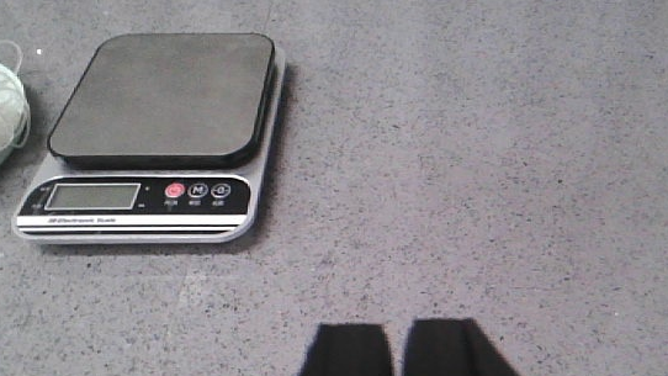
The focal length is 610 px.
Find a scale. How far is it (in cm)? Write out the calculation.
Position in the image: (157, 159)
Opposite edges: (48, 138), (270, 138)
Size in pixels = 270 - 48 = 222 px
Actual size ≈ 14.2 cm
Distance = focal length * actual size / size in pixels = 610 * 14.2 / 222 = 39.0 cm
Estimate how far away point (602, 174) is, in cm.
42.2
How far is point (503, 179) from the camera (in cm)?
42.0
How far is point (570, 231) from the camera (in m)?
0.39
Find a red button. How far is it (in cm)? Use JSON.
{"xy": [175, 190], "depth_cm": 38.6}
